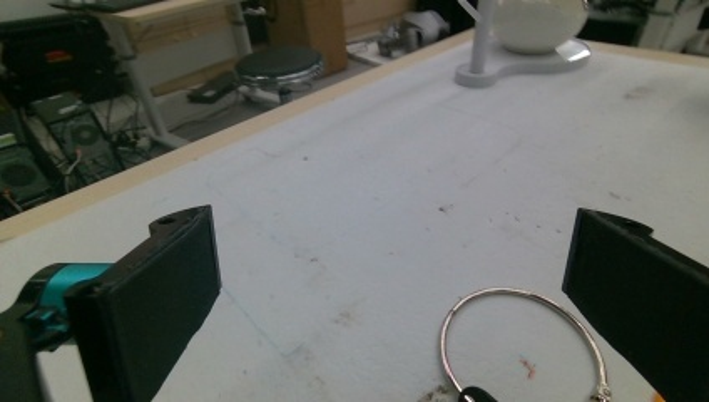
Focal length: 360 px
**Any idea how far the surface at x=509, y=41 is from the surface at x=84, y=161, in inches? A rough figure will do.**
approximately 62 in

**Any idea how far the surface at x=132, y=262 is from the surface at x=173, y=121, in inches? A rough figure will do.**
approximately 82 in

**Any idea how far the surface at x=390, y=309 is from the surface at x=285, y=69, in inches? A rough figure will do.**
approximately 43 in

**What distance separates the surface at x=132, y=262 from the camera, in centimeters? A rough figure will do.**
approximately 6 cm

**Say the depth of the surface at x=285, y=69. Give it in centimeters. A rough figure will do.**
approximately 118 cm

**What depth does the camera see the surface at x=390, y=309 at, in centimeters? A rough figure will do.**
approximately 23 cm

